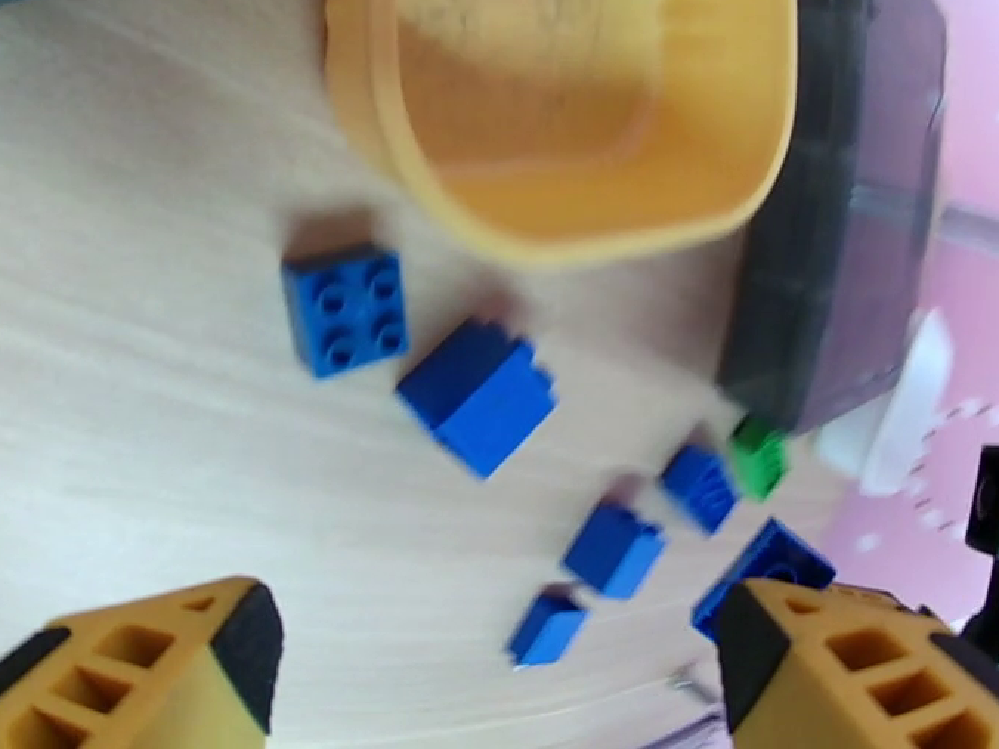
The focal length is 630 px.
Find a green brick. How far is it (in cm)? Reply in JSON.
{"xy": [757, 448], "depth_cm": 35.3}
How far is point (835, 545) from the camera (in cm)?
65.2
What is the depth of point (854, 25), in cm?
24.3
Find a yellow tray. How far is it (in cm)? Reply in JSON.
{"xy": [560, 55], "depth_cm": 21.0}
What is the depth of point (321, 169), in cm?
17.6
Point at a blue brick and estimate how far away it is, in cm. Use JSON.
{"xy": [348, 313], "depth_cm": 17.4}
